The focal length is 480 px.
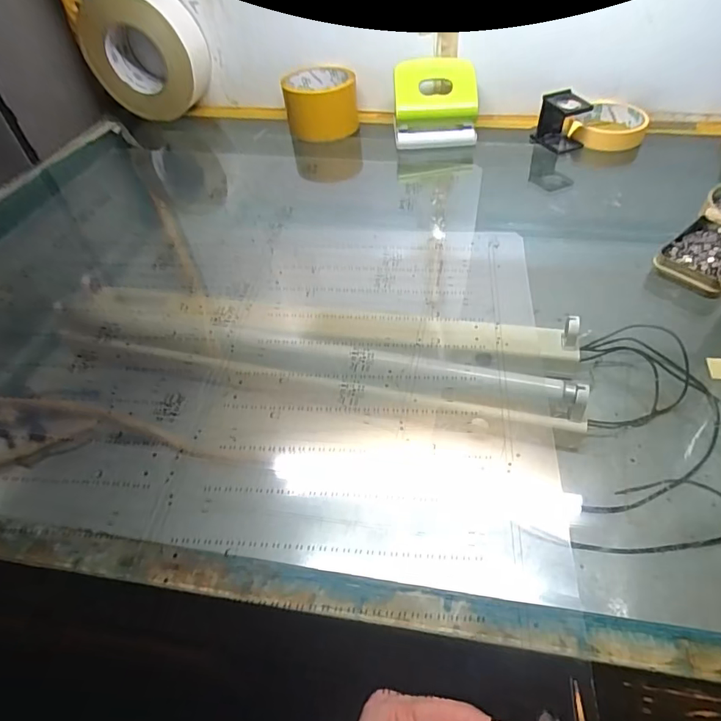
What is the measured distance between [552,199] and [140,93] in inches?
23.83

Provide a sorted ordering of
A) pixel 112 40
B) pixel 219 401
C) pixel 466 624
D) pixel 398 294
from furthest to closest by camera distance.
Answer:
pixel 112 40, pixel 398 294, pixel 219 401, pixel 466 624

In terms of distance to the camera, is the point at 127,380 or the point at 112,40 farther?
the point at 112,40

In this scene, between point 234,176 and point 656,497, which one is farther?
point 234,176

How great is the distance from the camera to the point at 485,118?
66.1 cm

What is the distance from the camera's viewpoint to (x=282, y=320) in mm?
402

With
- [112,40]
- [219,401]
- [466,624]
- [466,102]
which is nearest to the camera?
[466,624]

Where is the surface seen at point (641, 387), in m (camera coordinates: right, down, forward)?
(0.328, 0.032, 0.534)

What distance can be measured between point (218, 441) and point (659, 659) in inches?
10.89

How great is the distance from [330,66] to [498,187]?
28.9cm

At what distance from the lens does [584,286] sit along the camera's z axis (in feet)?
2.205

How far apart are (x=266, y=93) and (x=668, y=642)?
2.501ft

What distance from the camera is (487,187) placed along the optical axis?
2.473 ft

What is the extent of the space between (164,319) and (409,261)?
0.217m

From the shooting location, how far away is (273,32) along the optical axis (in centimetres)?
66.7

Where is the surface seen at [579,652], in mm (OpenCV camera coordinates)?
(108, 144, 218)

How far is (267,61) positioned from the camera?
26.98 inches

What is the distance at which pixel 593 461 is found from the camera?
18.50 inches

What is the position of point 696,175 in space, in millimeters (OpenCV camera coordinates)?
(456, -249, 638)

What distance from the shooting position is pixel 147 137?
0.775m

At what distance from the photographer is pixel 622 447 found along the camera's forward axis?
481 millimetres

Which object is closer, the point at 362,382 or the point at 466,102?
the point at 362,382

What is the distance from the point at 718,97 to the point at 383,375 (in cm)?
63.7
